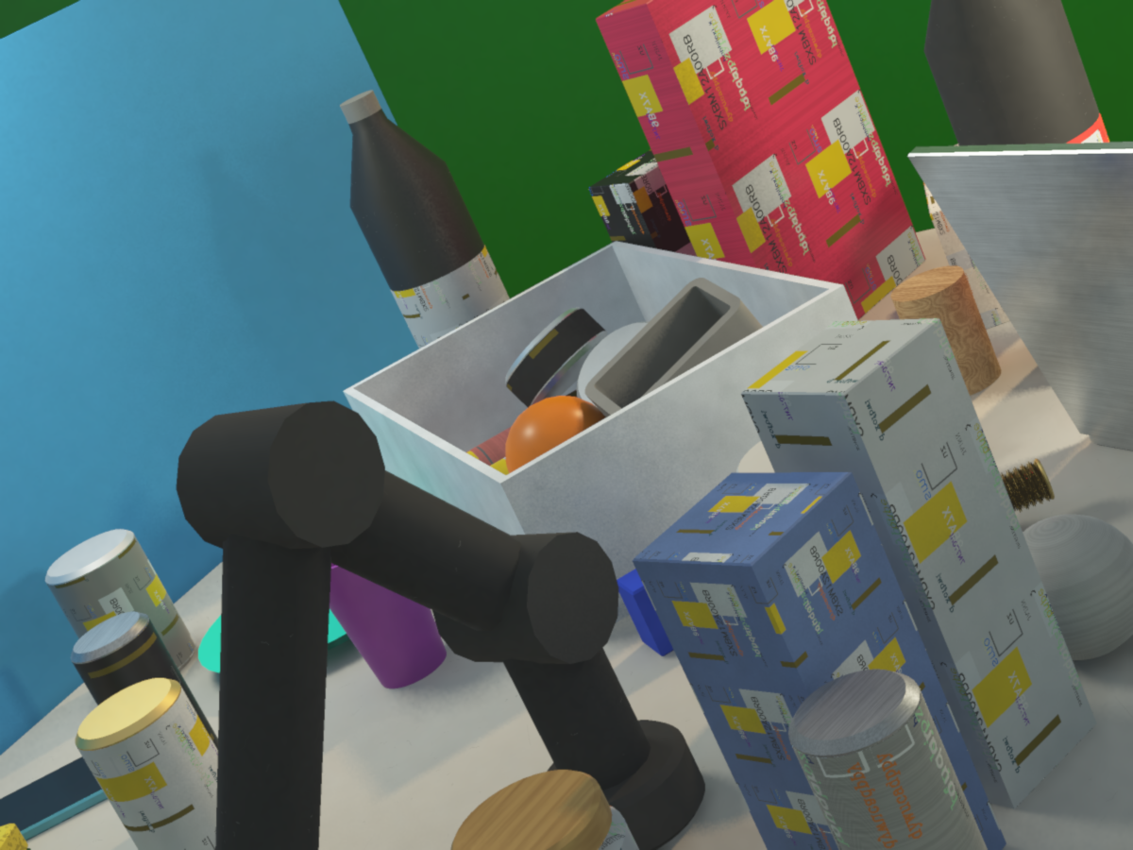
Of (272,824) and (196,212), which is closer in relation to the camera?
(272,824)

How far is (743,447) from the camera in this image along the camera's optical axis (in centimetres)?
119.9

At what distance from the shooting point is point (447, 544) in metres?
0.860

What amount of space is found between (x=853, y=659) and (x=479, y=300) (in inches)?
33.31

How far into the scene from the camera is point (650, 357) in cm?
127.1

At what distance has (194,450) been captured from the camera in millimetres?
824

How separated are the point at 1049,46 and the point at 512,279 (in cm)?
275.3

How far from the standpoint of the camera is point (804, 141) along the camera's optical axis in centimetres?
146.5

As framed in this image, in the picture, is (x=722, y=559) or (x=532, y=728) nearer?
(x=722, y=559)

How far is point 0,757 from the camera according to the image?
4.690ft

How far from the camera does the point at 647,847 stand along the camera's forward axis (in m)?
0.927

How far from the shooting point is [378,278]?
1.838 metres

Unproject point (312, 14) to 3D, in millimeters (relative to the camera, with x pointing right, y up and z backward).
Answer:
(-246, 398, -1818)

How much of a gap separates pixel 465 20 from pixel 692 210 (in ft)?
7.587

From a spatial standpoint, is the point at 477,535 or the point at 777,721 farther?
the point at 477,535

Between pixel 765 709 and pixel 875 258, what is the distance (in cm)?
81.2

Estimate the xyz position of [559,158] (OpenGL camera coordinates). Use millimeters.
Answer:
(-14, 529, -3716)
